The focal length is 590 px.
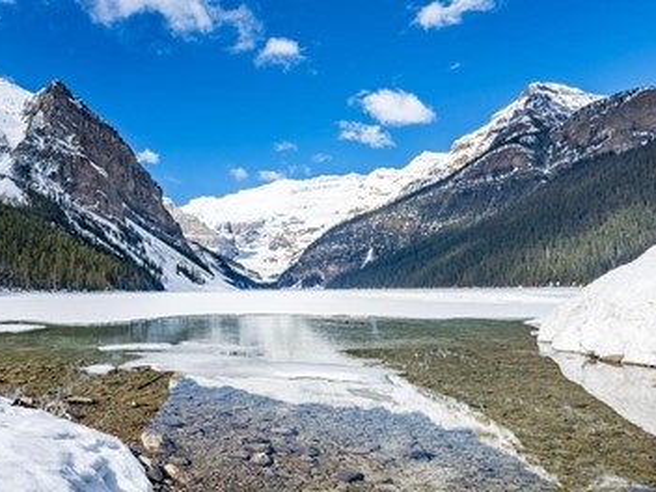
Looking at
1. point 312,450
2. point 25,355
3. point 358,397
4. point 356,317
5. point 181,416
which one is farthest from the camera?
point 356,317

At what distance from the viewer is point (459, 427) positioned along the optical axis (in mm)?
16051

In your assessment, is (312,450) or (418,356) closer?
(312,450)

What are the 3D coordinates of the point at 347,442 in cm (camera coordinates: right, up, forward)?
(42, -471, 1438)

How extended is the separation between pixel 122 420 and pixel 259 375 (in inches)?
352

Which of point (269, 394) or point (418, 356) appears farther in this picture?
point (418, 356)

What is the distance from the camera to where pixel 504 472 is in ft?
40.8

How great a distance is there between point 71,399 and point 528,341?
2858 centimetres

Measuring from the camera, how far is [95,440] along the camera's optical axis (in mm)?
11768

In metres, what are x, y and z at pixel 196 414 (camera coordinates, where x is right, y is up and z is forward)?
(-3.77, -4.82, 16.60)

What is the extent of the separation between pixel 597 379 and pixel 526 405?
6853mm

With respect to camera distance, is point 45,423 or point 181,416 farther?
point 181,416

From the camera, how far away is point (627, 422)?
56.5 feet

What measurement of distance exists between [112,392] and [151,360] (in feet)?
27.0

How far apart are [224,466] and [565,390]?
14.1 meters

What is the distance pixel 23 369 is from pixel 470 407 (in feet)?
55.8

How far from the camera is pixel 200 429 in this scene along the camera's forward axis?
15.0 m

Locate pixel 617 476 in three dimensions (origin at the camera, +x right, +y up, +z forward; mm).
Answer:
(5623, -4528, 12468)

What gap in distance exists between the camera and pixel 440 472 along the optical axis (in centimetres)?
1233

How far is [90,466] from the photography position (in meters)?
10.0

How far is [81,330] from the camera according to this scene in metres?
42.4

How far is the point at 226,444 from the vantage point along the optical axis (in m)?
13.8

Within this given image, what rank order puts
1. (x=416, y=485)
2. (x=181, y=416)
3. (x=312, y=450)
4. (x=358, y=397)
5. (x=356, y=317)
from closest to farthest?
(x=416, y=485) → (x=312, y=450) → (x=181, y=416) → (x=358, y=397) → (x=356, y=317)
